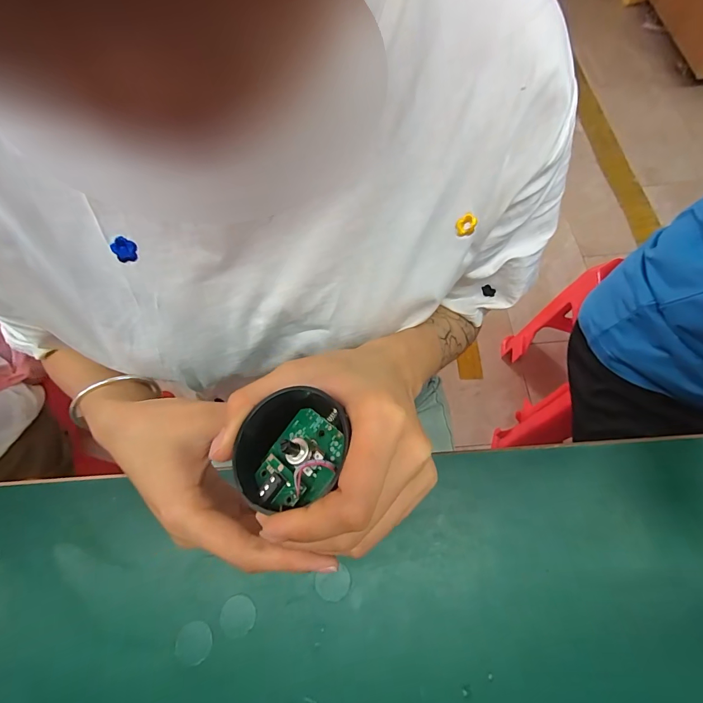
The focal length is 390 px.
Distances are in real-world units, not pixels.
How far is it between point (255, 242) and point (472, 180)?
5.09 inches

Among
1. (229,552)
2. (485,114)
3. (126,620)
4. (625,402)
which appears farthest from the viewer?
(625,402)

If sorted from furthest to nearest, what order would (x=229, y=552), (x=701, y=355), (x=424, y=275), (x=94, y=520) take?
1. (x=701, y=355)
2. (x=94, y=520)
3. (x=424, y=275)
4. (x=229, y=552)

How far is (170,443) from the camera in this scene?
0.669ft

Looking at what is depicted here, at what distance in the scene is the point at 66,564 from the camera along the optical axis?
34.6 cm

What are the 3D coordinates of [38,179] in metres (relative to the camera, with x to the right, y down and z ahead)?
(-0.153, -0.084, 0.189)

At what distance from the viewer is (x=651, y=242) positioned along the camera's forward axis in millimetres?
524

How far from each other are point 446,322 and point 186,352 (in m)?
0.206

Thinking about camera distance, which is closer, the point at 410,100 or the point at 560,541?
the point at 410,100

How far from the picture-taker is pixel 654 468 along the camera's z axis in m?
0.350

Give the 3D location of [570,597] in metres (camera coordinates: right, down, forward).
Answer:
(0.177, 0.199, 0.314)

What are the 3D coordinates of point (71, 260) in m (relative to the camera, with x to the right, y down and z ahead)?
(-0.152, -0.050, 0.210)

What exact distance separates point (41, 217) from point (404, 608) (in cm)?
36.5

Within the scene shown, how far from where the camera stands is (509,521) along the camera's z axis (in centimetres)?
33.9

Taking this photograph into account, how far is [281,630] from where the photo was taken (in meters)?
0.314

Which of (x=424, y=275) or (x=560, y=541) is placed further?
(x=560, y=541)

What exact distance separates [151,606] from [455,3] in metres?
0.462

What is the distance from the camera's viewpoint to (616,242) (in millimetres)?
1417

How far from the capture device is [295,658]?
0.308 m

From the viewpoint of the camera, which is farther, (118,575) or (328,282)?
(118,575)

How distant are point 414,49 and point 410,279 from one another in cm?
11.6

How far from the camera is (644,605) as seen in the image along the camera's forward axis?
30.9 cm

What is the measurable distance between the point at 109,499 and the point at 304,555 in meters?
0.294
